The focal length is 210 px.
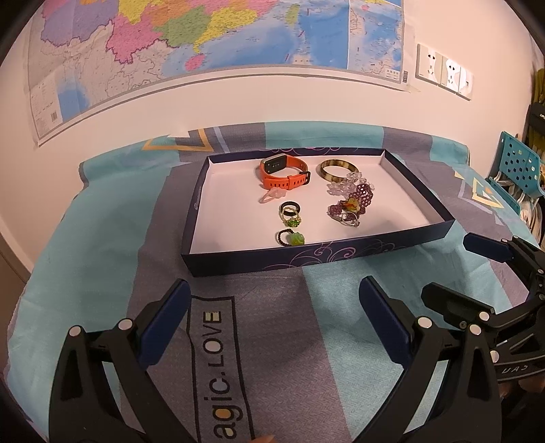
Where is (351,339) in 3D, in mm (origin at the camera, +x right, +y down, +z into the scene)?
(58, 91, 133)

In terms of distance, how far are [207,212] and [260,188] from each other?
2.99 inches

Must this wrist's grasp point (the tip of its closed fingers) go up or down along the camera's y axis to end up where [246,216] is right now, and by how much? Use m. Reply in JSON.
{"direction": "up", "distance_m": 0.039}

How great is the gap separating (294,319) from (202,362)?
7.9cm

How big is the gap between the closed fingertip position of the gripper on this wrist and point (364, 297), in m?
0.058

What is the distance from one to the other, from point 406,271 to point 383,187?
0.149 m

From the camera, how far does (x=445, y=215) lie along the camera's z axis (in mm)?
196

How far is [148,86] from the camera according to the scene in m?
0.273

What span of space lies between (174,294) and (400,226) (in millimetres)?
239

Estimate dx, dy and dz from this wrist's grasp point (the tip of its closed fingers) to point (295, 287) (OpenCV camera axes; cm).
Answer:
(1.8, 2.2, 4.0)

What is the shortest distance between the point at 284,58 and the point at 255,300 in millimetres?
368

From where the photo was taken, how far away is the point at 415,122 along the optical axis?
37.7cm

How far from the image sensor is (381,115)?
367 mm

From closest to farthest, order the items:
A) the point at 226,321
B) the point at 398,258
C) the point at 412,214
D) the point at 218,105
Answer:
1. the point at 226,321
2. the point at 398,258
3. the point at 412,214
4. the point at 218,105

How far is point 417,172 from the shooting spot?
0.316m

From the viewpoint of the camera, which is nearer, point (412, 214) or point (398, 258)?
point (398, 258)

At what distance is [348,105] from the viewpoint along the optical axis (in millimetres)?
351

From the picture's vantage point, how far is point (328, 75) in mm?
310

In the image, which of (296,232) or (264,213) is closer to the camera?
(296,232)

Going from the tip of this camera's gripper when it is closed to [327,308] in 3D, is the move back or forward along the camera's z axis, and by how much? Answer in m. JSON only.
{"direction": "forward", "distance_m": 0.024}

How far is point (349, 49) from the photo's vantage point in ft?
0.899

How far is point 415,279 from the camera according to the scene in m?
0.166

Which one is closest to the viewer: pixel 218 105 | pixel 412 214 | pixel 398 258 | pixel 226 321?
pixel 226 321

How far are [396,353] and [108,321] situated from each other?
218mm

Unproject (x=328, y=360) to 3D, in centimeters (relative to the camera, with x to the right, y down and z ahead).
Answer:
(3.9, 10.1, 12.2)

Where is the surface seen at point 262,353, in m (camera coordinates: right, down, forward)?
(-0.008, 0.096, 0.129)

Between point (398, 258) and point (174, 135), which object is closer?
point (398, 258)
